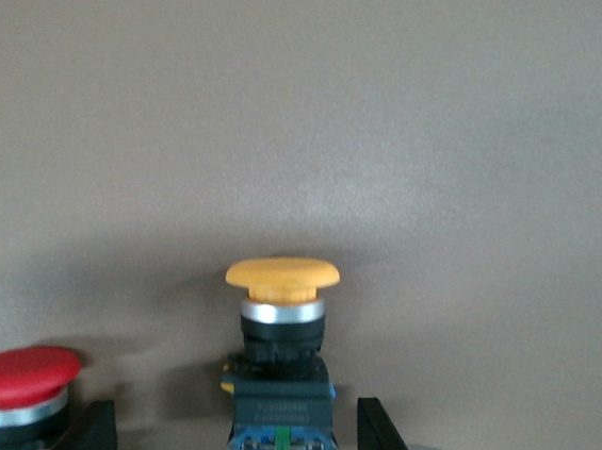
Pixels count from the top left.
**Question:** Should I advise someone starting from the red-capped button located at column 16, row 378 to search to the left in the image for the yellow button located at column 276, row 281?
**Answer:** No.

**Question:** If the yellow button located at column 276, row 281 and the red-capped button located at column 16, row 378 exchange spots in this image, where does the yellow button located at column 276, row 281 sit relative to the red-capped button located at column 16, row 378, right or left?
**Answer:** Left.

